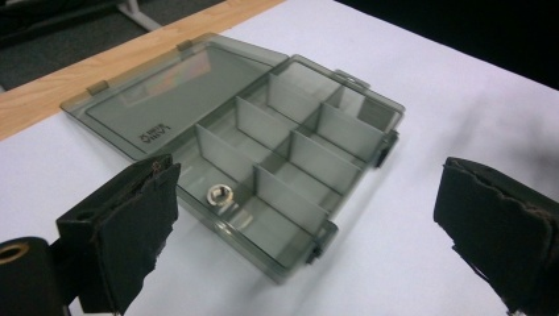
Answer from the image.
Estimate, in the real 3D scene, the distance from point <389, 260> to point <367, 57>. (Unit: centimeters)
That's roughly 28.5 cm.

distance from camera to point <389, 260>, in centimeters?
The camera is 21.9 cm from point <389, 260>.

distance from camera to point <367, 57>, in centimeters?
About 39.7 cm from the camera.

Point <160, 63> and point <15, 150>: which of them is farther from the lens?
The more distant is point <160, 63>.

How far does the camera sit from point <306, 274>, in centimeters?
It's 20.6 cm away.

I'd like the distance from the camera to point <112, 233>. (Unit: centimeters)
5.9 cm from the camera.

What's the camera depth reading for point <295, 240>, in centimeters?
About 22.0 cm.

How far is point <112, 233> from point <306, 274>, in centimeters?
Roughly 17.2 cm.

